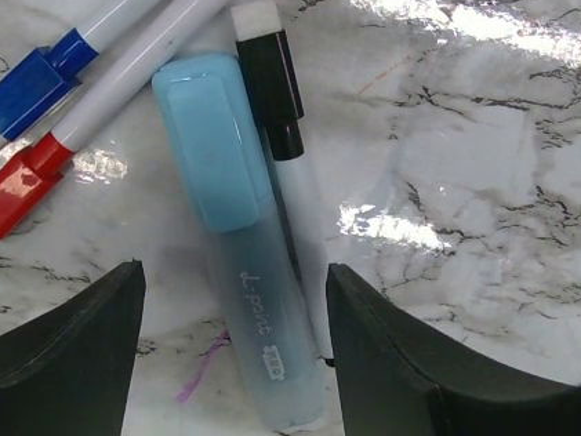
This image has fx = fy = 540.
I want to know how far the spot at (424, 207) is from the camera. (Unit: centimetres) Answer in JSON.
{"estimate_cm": 16.7}
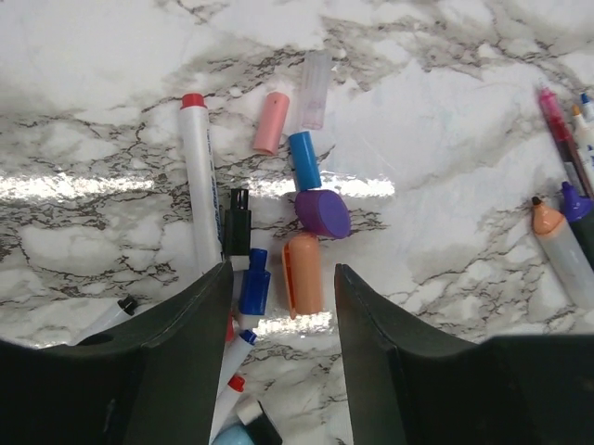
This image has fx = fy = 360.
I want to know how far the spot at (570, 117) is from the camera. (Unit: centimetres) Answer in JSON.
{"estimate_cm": 26.8}
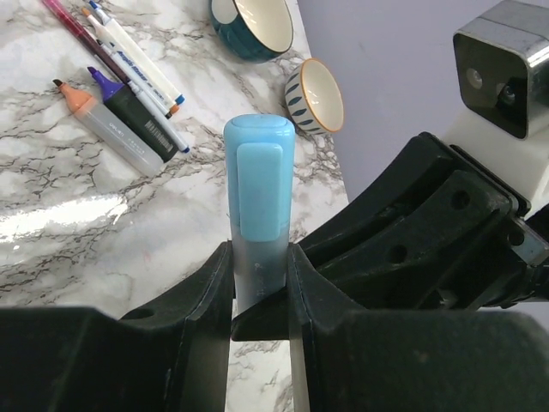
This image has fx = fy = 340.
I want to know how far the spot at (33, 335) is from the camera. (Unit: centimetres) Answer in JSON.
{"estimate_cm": 3.2}
